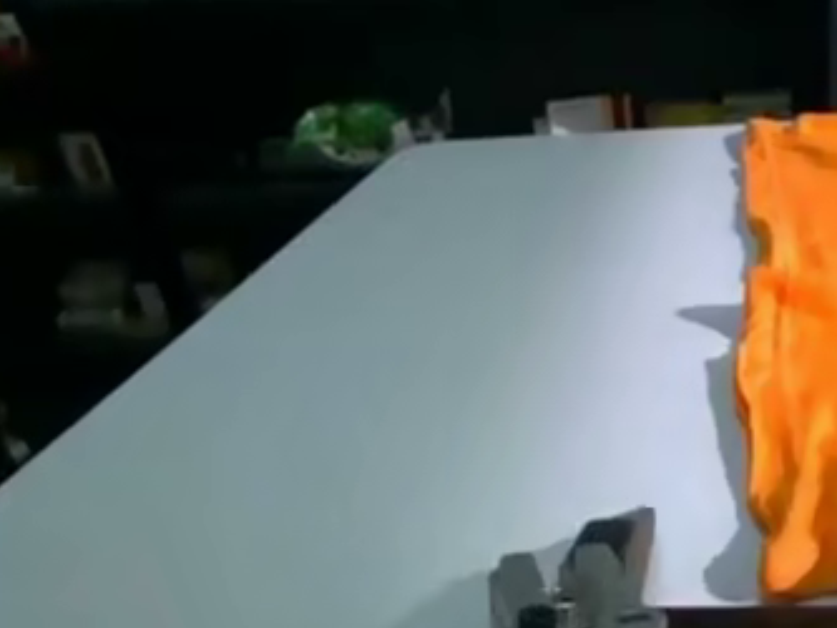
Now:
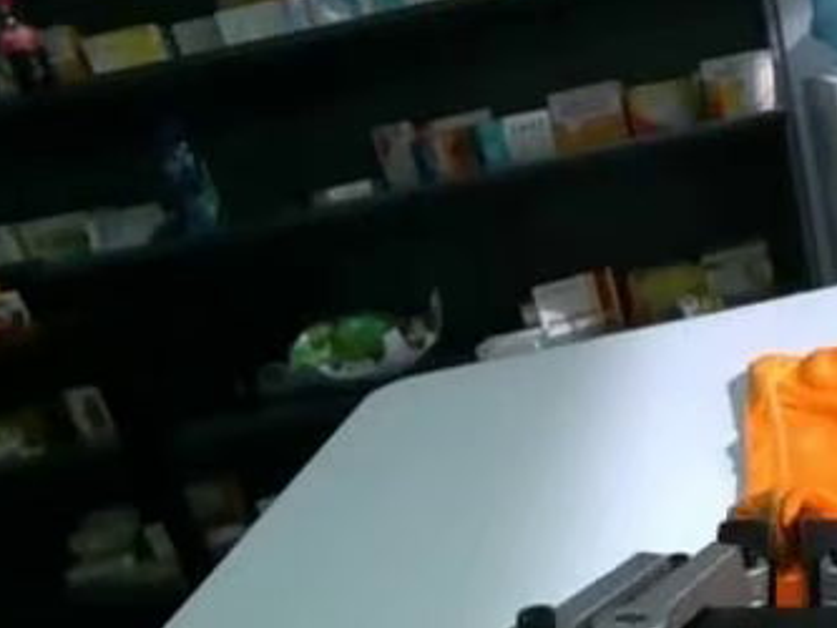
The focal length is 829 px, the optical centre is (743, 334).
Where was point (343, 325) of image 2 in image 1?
[350, 109]
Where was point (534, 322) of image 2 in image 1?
[545, 133]
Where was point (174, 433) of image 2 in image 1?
[171, 193]
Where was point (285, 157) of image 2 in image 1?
out of view
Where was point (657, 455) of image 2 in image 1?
[685, 237]
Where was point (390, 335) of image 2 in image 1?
[398, 127]
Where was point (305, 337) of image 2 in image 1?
[311, 115]
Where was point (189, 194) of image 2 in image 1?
out of view
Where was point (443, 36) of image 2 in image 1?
out of view
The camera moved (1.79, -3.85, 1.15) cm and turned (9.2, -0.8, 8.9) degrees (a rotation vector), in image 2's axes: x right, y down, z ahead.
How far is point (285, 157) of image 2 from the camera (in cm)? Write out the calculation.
In image 1: out of view, so can't triangulate
Depth ≈ 177.1 cm
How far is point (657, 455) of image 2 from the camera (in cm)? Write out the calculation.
In image 1: (685, 237)
Lens distortion: small
With the camera's turn undone = (685, 237) rotated by (-9.2, 0.8, -8.9) degrees = (693, 379)
Shift in y = 379 - 455 = -76 px
Pixels from centre = 379 - 334 = 45 px
Depth = (focal length * move down - pixels from centre * move ahead) / shift = (829 * (-3.85) - 45 * 1.15) / (-76) = (-3191.65 - 51.75) / (-76) = -3243.4 / (-76) = 42.7 cm
